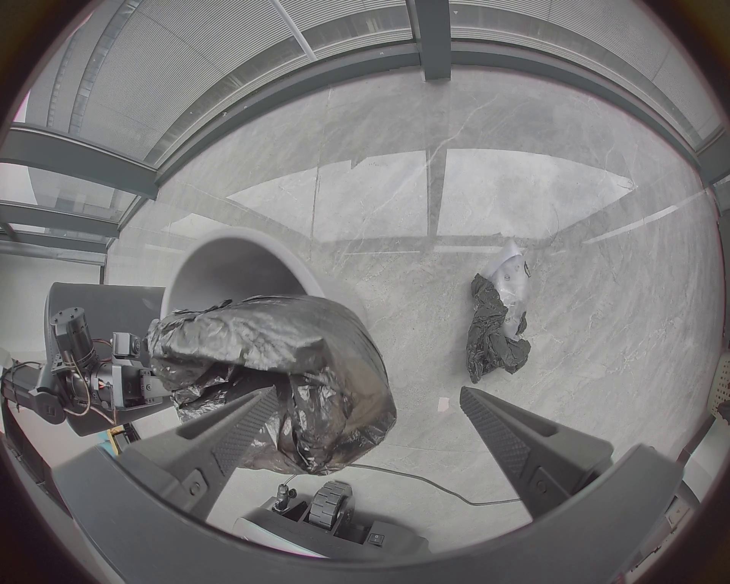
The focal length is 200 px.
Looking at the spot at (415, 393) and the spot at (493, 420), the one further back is the spot at (415, 393).
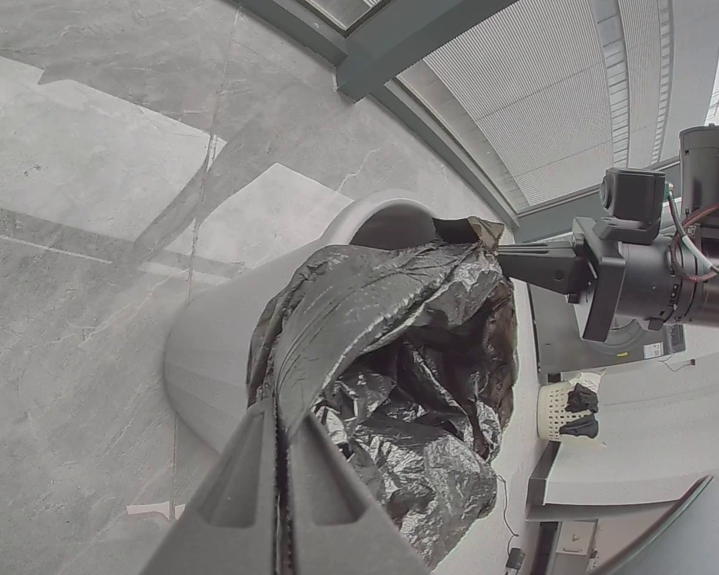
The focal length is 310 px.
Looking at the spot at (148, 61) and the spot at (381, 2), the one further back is the spot at (381, 2).
